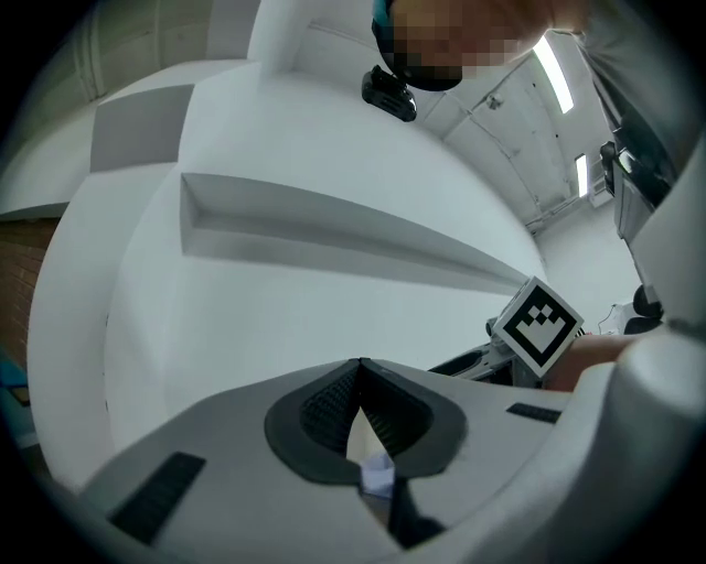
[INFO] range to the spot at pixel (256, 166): 32.8 centimetres
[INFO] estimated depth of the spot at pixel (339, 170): 44.2 centimetres
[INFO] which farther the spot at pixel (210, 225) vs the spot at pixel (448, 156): the spot at pixel (448, 156)
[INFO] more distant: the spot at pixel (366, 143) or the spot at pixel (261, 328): the spot at pixel (366, 143)
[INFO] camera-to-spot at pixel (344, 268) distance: 52.0 centimetres
